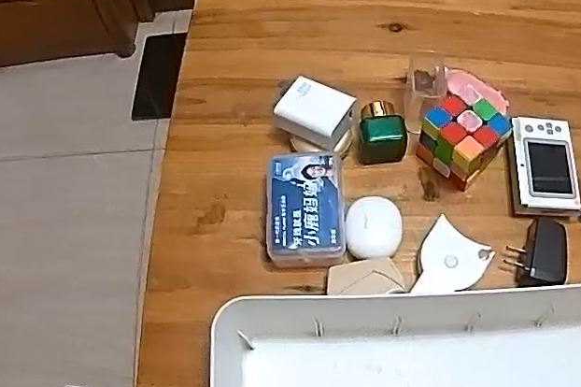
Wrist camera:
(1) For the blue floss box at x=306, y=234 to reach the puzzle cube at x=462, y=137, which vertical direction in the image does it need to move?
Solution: up
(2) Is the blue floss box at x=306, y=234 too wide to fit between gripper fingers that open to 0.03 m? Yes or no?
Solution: yes
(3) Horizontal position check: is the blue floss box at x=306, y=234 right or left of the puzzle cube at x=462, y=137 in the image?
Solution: left
